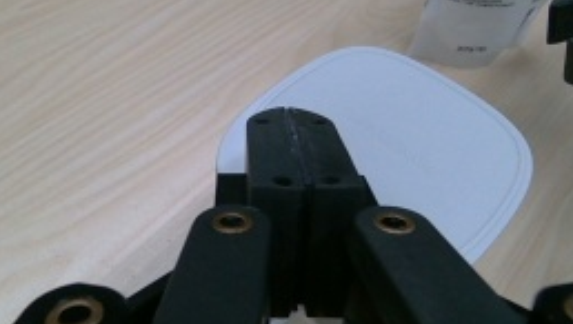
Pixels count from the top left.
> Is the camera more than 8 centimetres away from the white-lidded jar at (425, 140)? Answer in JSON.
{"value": true}
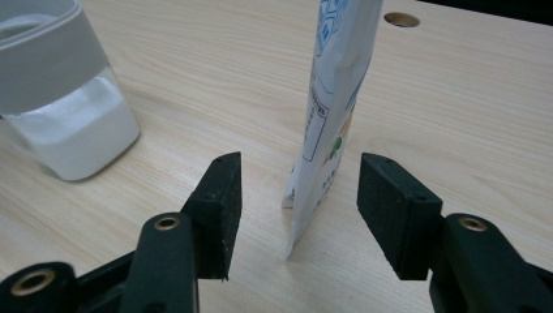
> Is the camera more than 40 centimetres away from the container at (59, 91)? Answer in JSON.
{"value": false}
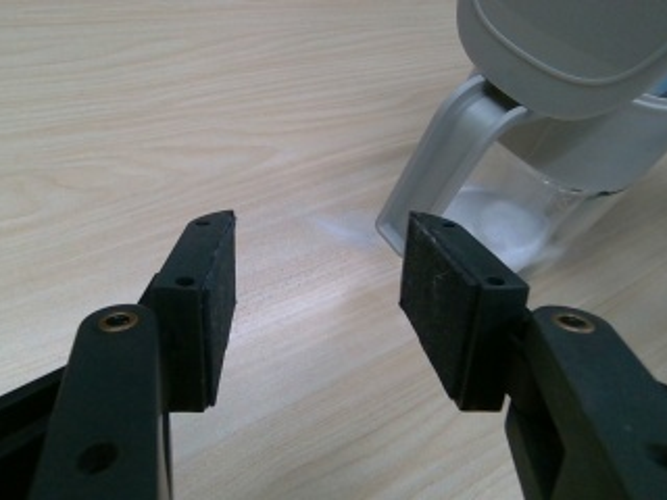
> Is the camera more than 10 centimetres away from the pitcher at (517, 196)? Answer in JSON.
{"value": true}
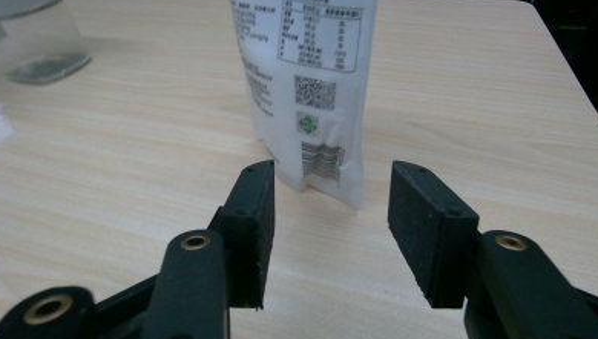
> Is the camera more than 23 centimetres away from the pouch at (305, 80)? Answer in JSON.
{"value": false}
